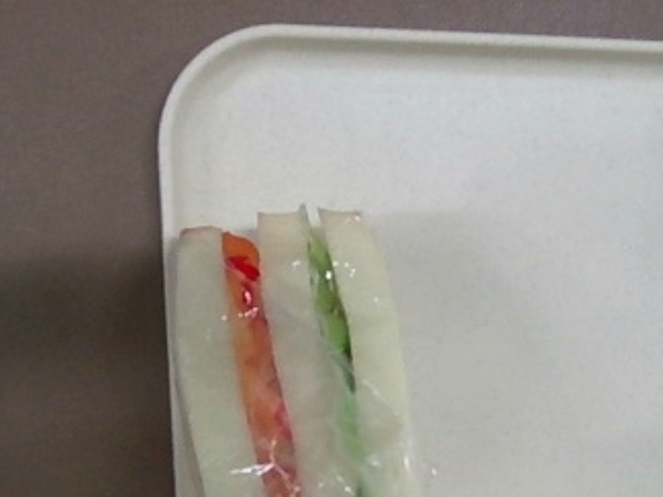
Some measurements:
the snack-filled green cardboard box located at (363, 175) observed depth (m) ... not in view
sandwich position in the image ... (307, 449)
